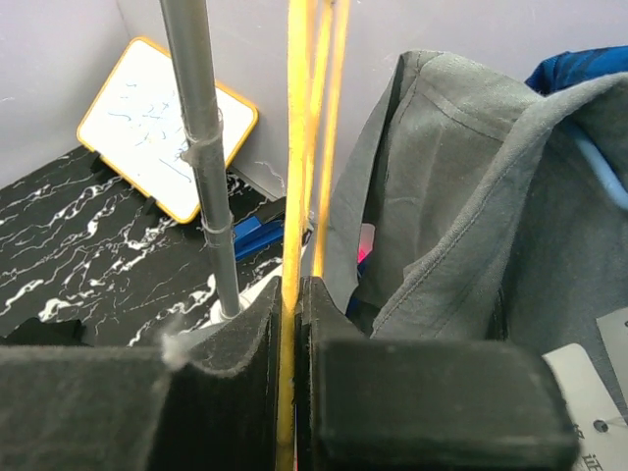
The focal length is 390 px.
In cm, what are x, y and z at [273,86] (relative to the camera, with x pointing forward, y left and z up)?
(53.0, 5.7, 21.0)

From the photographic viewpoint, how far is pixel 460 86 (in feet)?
0.605

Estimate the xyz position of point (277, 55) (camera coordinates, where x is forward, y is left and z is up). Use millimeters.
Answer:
(490, 48, 234)

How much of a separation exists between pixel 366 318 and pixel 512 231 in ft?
0.873

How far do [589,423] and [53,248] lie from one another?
0.672m

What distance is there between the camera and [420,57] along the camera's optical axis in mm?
237

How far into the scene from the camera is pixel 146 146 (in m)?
0.628

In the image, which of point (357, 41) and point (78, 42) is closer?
point (357, 41)

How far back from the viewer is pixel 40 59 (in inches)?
23.68

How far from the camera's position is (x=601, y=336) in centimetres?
11.3

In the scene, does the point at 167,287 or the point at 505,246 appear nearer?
the point at 505,246

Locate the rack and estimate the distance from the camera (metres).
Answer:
(201, 147), 0.231 metres

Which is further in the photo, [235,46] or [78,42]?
[78,42]

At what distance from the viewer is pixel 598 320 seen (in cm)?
11.5

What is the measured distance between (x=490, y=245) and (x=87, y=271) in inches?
22.99

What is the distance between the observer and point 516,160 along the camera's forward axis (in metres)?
0.111

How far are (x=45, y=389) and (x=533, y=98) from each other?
6.16 inches

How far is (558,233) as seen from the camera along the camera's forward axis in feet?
0.421

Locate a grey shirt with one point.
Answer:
(461, 196)
